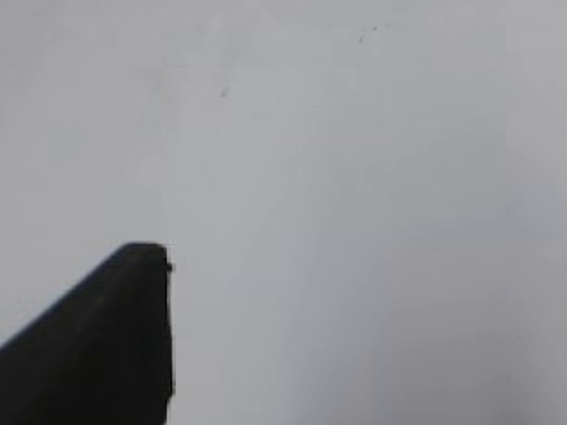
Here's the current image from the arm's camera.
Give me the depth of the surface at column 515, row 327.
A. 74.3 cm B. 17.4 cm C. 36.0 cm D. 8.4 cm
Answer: C.
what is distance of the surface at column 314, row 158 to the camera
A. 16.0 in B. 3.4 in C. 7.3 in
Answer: A.
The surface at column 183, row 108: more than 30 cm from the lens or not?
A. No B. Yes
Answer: B.
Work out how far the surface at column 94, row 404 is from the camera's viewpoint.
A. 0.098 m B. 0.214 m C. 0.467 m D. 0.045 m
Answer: A.
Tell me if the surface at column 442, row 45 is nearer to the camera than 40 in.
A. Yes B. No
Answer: A.
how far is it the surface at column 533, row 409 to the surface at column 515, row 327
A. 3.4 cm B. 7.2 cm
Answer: A.
